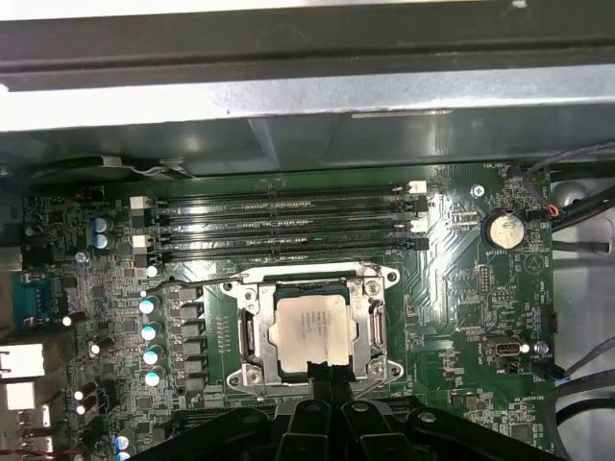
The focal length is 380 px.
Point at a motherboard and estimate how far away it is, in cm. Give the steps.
Position in the image: (193, 295)
Edge pixels: (14, 317), (551, 305)
Size in the image = sqrt((551 - 14)^2 + (317 - 305)^2) = 537 px
Real size ≈ 31.0 cm
Depth = focal length * real size / size in the image = 380 * 31.0 / 537 = 21.9 cm
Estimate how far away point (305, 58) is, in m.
0.068
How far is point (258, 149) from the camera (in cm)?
16.2
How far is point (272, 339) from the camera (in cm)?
21.7
